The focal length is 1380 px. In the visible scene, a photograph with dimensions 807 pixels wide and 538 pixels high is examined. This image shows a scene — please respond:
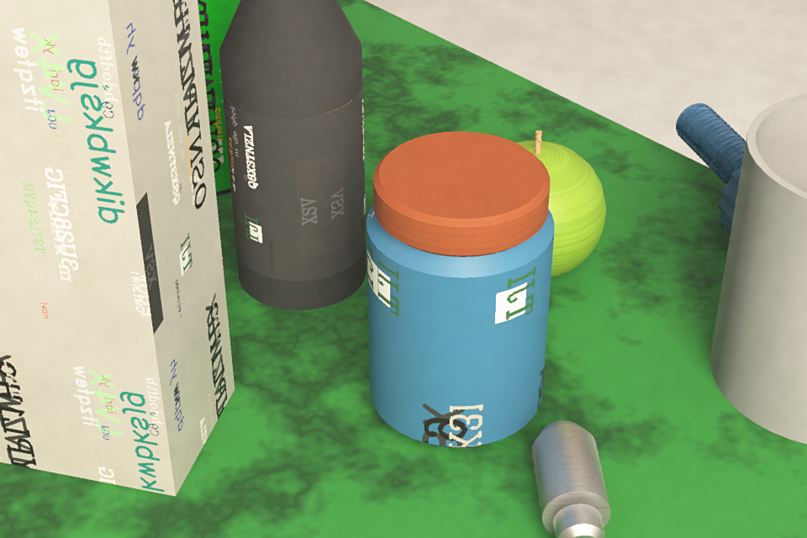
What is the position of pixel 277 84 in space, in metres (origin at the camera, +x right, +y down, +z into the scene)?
(-0.046, -0.068, 0.508)

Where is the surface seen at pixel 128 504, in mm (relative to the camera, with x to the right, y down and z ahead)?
(-95, 82, 479)

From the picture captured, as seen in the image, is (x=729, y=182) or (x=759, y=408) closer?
(x=759, y=408)

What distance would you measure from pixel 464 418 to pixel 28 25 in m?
0.202

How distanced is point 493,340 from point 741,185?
0.106m

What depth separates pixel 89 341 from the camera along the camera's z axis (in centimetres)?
44.8

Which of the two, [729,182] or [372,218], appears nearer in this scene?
[372,218]

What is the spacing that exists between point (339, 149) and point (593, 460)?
15.6 centimetres

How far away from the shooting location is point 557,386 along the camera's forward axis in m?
0.529

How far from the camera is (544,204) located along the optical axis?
457mm

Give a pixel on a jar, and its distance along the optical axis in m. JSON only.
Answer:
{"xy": [458, 287], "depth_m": 0.452}

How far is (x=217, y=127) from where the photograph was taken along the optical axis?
2.016ft

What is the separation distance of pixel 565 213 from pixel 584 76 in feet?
6.010

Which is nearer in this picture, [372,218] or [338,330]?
[372,218]

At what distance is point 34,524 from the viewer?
0.471 metres

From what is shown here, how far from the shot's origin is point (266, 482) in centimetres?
48.7

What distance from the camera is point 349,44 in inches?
20.42

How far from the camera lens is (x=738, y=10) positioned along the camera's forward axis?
2.549m
